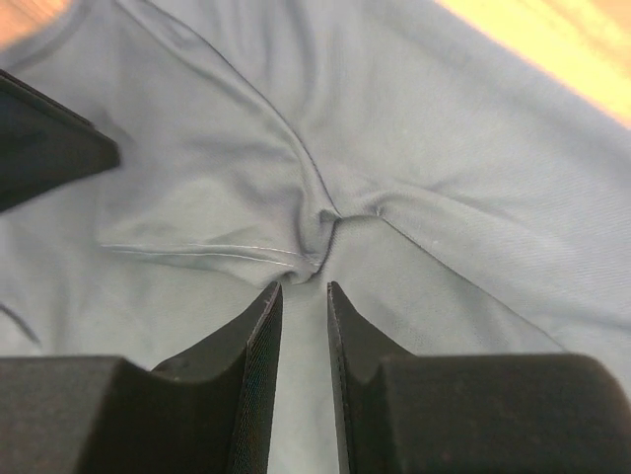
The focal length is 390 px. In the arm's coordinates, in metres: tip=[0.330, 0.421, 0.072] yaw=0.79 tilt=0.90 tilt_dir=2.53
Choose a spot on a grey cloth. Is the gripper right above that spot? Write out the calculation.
Grey cloth: pixel (360, 143)
Spot straight below the gripper: (327, 277)
Error right in the picture ≈ 0.018 m
Error up in the picture ≈ 0.069 m
Picture right, in the arm's axes = (cos(yaw), sin(yaw)) = (cos(0.79), sin(0.79)) = (0.704, 0.710)
Picture up, in the arm's axes = (-sin(yaw), cos(yaw)) = (-0.710, 0.704)
Move = error right · picture right + error up · picture up = 0.018 · (0.704, 0.710) + 0.069 · (-0.710, 0.704) = (-0.036, 0.061) m
Goal = tip + move = (0.330, 0.421) + (-0.036, 0.061) = (0.294, 0.482) m
Length of the move = √((-0.036)² + 0.061²) = 0.071 m
Lined up (within 0.02 m)? 0.071 ≥ 0.02, so no
